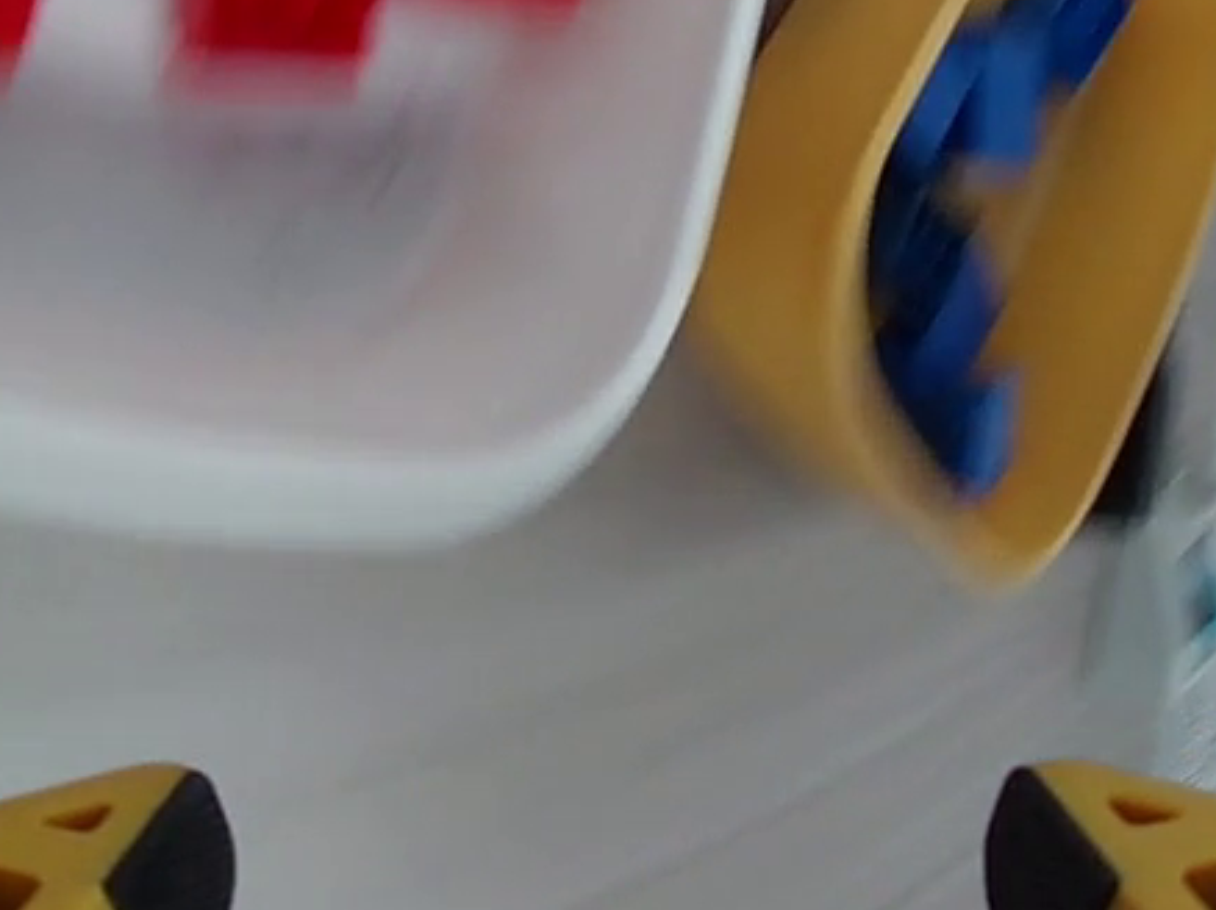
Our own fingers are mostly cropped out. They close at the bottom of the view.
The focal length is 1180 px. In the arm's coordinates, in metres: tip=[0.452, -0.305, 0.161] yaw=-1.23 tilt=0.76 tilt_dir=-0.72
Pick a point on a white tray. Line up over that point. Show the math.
White tray: pixel (259, 467)
Where the gripper would land: (78, 473)
Gap right in the image ≈ 0.009 m
Gap up in the image ≈ 0.016 m
Image right, in the arm's axes = (cos(yaw), sin(yaw)) = (cos(-1.23), sin(-1.23)) = (0.334, -0.942)
Image up, in the arm's axes = (-sin(yaw), cos(yaw)) = (0.942, 0.334)
Move = gap right * image right + gap up * image up = 0.009 * (0.334, -0.942) + 0.016 * (0.942, 0.334) = (0.018, -0.003) m
Goal = tip + move = (0.452, -0.305) + (0.018, -0.003) = (0.470, -0.308) m
Distance to move = sqrt(0.018^2 + (-0.003)^2) = 0.018 m
Lined up before the move (within 0.02 m)? 0.018 < 0.02, so yes
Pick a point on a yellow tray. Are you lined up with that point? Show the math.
Yellow tray: pixel (845, 217)
Where the gripper would land: (78, 473)
Gap right in the image ≈ 0.131 m
Gap up in the image ≈ 0.045 m
Image right, in the arm's axes = (cos(yaw), sin(yaw)) = (cos(-1.23), sin(-1.23)) = (0.334, -0.942)
Image up, in the arm's axes = (-sin(yaw), cos(yaw)) = (0.942, 0.334)
Move = gap right * image right + gap up * image up = 0.131 * (0.334, -0.942) + 0.045 * (0.942, 0.334) = (0.086, -0.108) m
Goal = tip + move = (0.452, -0.305) + (0.086, -0.108) = (0.538, -0.413) m
Distance to move = sqrt(0.086^2 + (-0.108)^2) = 0.138 m
Lined up (within 0.02 m)? 0.138 >= 0.02, so no
